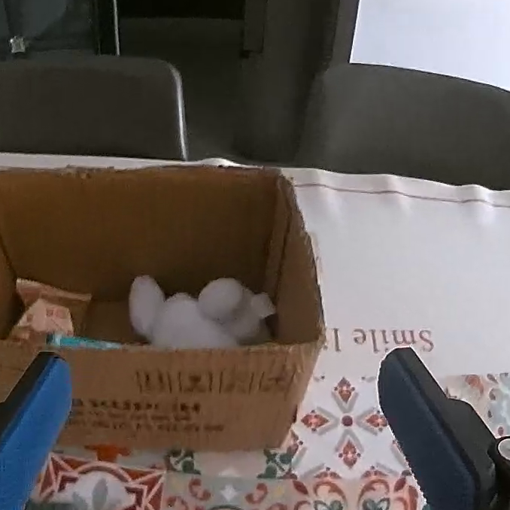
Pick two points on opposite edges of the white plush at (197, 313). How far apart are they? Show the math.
True size ≈ 11.0 cm
Edge pixels: (129, 311), (267, 316)
Size in pixels = √((267 − 129)² + (316 − 311)²) = 138 px
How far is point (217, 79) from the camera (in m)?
2.416
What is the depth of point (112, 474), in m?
0.303
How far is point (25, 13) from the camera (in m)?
1.345
